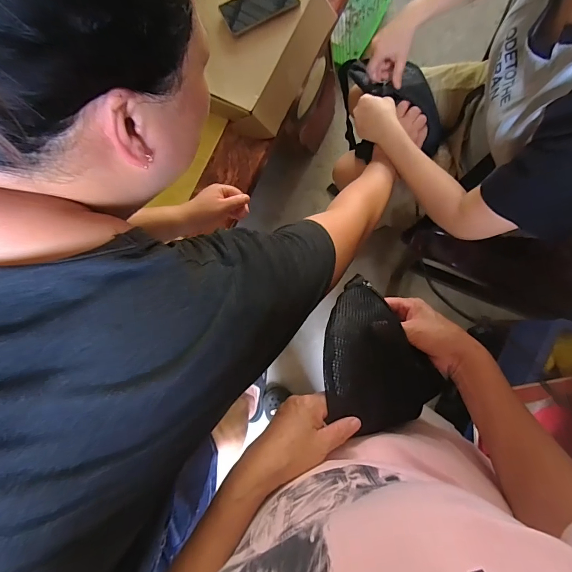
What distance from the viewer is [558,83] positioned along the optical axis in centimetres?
39.9

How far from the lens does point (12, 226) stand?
22.7 centimetres

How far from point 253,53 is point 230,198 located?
13.92 inches

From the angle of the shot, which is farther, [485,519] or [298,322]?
[298,322]

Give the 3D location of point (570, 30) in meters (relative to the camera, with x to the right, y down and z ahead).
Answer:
(0.332, -0.299, 0.385)

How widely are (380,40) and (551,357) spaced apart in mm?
634

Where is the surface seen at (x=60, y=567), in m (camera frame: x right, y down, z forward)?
(-0.148, 0.187, 0.261)

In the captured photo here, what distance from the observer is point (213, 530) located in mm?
311

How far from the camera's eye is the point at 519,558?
172mm

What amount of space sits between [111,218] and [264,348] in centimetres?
16.2

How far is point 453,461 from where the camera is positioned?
37.3 centimetres

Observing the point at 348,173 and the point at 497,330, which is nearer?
the point at 348,173

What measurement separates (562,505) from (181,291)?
385mm

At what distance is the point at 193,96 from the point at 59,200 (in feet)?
0.401

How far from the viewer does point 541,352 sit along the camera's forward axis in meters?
0.551

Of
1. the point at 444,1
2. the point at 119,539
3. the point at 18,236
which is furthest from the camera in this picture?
the point at 444,1

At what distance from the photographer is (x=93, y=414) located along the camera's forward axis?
0.234 meters

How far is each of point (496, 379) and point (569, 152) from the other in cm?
27.7

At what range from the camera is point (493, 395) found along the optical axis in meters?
0.372

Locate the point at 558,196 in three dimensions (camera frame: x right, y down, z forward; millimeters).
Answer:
(343, -112, 420)

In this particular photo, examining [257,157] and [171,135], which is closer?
[171,135]

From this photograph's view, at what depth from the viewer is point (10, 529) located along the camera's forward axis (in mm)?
223

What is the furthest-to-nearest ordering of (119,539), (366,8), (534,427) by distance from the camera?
(366,8)
(534,427)
(119,539)
